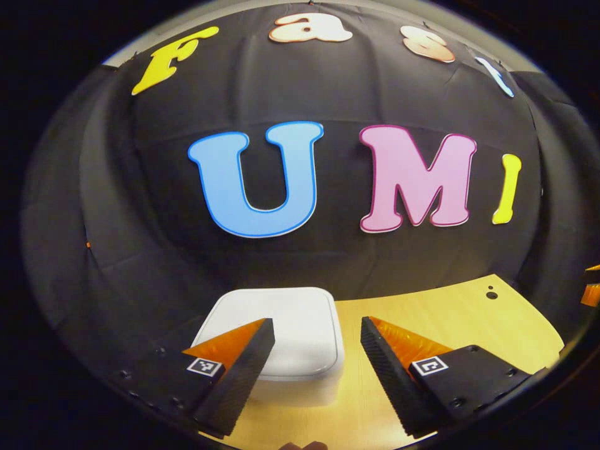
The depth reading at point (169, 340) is 56.7 centimetres.
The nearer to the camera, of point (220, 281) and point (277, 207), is point (277, 207).
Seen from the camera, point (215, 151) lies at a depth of 42.8 centimetres.
